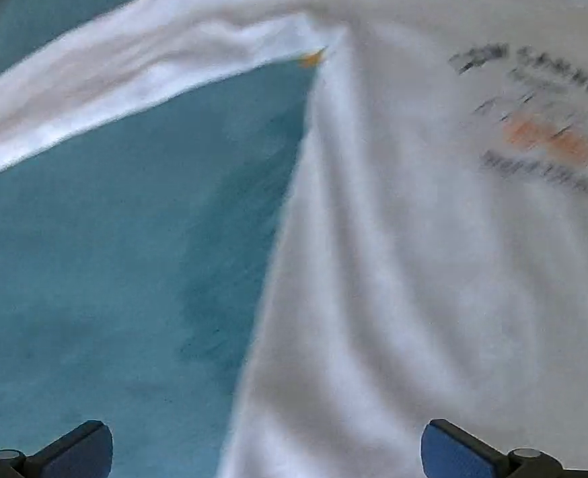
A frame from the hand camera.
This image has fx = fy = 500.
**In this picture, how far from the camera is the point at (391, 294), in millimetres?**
260 mm, roughly.

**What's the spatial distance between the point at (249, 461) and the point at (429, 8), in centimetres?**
Best guess: 32.1 cm.

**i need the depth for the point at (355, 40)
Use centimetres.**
Close to 31.7 cm.

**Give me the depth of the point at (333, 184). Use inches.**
The depth is 11.1 in.

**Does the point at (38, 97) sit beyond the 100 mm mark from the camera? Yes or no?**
yes

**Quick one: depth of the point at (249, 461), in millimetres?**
Around 224 mm.

